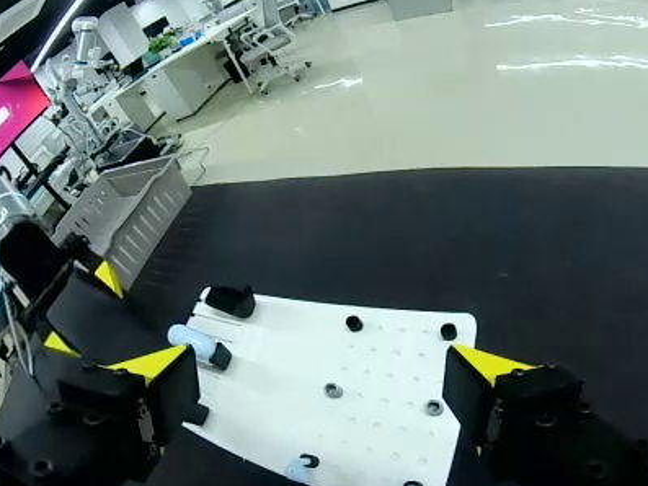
Input: What distance is the white board at (374, 367) from the camera at? Use m. Tell me briefly.
Output: The camera is 0.26 meters from the white board at (374, 367).
Input: Depth to the surface at (599, 56), please. Use m. Tell me briefly.
Output: It's about 1.50 meters away.
Input: From the viewpoint of this shot, is the surface at (438, 95) under 1 meter away?
Output: no
Input: Report the depth value at the surface at (271, 17). Use m. Tell me briefly.
Output: I'd say 2.68 meters.
